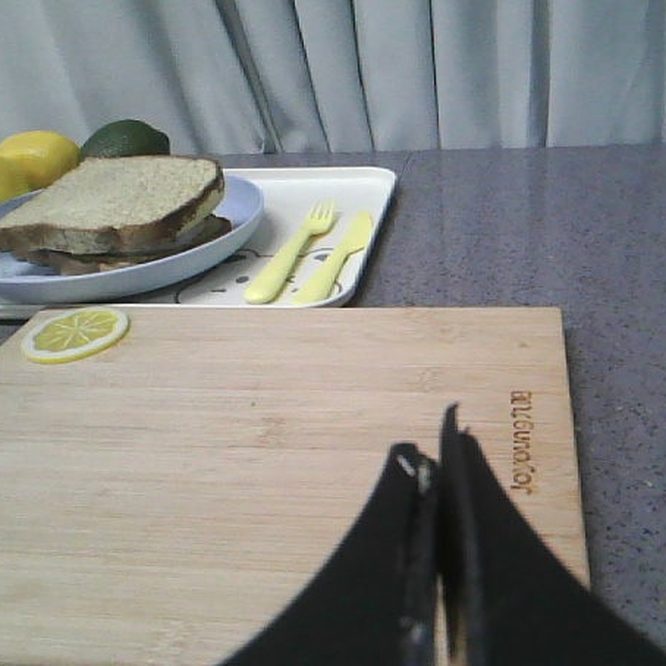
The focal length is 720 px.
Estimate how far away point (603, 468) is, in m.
0.334
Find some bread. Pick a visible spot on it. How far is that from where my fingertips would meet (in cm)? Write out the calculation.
Where the fingertips would meet: at (440, 495), depth: about 11.7 cm
Bread: at (115, 204), depth: about 50.0 cm
Ahead = object depth - fingertip depth = 50.0 - 11.7 = 38.3 cm
Right of the fingertips: about -21.4 cm
Down from the fingertips: about -9.5 cm
Total distance = sqrt(ahead^2 + right^2 + down^2) = sqrt(38.3^2 + (-21.4)^2 + (-9.5)^2) = 44.9 cm
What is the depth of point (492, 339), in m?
0.404
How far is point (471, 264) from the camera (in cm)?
53.0
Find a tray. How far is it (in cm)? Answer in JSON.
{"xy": [291, 189], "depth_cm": 67.8}
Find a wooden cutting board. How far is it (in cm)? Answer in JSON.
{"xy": [157, 486], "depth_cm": 31.9}
